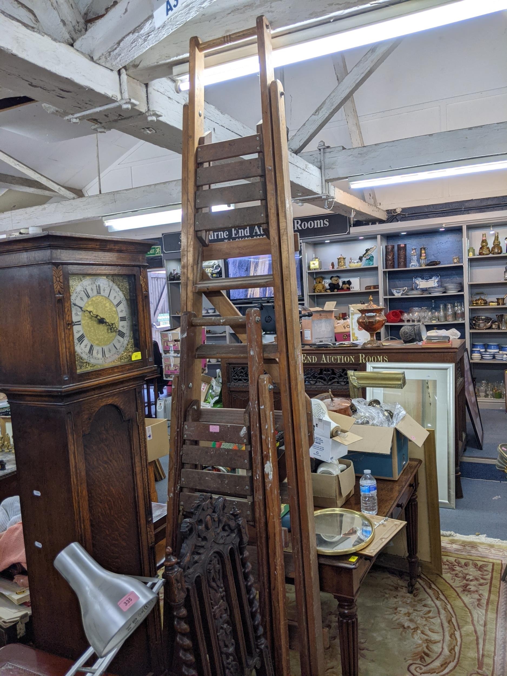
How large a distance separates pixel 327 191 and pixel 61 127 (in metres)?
2.77

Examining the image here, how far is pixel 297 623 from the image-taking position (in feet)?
5.86

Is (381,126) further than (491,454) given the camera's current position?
Yes

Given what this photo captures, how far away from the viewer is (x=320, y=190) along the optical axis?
522 cm

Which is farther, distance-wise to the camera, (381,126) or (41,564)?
(381,126)

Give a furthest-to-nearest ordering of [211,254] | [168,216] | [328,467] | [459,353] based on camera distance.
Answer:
[168,216] > [459,353] > [328,467] > [211,254]

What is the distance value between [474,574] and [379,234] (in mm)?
5380

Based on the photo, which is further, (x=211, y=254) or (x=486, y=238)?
(x=486, y=238)

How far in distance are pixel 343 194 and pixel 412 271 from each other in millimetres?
2208

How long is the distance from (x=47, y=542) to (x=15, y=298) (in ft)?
2.44

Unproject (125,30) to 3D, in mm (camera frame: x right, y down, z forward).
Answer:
(-583, -1400, 2277)

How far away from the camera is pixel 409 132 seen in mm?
6773

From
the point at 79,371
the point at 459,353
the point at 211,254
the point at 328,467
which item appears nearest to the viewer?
the point at 79,371

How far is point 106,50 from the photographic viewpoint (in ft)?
7.65

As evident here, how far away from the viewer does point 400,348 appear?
4086mm

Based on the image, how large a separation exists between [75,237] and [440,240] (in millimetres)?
6951

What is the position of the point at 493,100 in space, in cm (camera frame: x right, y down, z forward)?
(300, -296, 625)

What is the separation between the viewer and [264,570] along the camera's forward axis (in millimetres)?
1646

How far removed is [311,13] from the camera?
6.95ft

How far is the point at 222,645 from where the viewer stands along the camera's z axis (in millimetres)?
1213

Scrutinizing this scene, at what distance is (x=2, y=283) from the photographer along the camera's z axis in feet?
4.84

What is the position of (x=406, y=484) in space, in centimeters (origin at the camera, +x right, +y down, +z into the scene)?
(77, 74, 254)

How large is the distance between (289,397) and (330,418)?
972 millimetres
